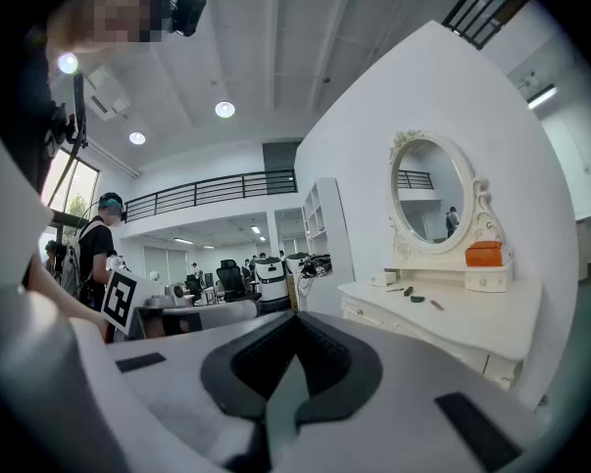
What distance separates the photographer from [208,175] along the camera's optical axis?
13.398 ft

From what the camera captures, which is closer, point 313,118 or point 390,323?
point 390,323

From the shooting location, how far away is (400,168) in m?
0.786

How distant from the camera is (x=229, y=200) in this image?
12.927ft

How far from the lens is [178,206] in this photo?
3.811m

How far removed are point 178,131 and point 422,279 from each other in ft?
22.245

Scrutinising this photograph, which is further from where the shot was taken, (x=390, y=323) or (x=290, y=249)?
(x=290, y=249)

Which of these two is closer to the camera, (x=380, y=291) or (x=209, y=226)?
(x=380, y=291)

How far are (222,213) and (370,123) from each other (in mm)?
3932

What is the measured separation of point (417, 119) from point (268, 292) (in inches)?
117.11

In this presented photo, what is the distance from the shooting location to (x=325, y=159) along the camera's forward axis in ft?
6.351

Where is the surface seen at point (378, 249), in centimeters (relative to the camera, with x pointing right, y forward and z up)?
(69.1, 113.0, -10.5)

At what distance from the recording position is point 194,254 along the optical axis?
18.026 ft

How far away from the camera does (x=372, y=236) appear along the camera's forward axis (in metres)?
1.195

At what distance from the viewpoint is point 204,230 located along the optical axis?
176.32 inches

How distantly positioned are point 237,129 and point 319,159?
142.37 inches

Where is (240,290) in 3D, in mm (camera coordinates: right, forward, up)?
(-994, 2511, -972)
